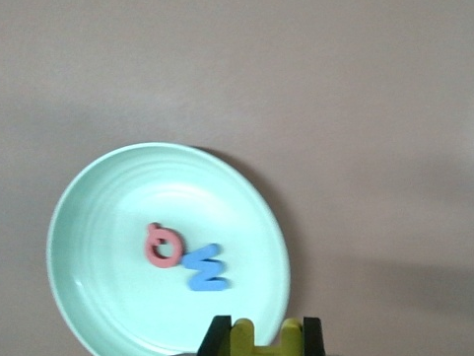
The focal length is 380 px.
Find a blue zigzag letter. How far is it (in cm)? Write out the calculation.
Pixel: (204, 280)
Opposite edges: (199, 248), (208, 289)
Span in the image = √((208 - 199)² + (289 - 248)²) = 42 px
Physical span ≈ 3.5 cm
Distance from the camera = focal length × physical span / span in the image = 380 × 3.5 / 42 = 31.7 cm
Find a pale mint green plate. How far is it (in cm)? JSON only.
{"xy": [134, 312], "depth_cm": 32.9}
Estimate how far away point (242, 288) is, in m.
0.308
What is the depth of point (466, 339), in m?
0.298
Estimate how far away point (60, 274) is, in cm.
31.6
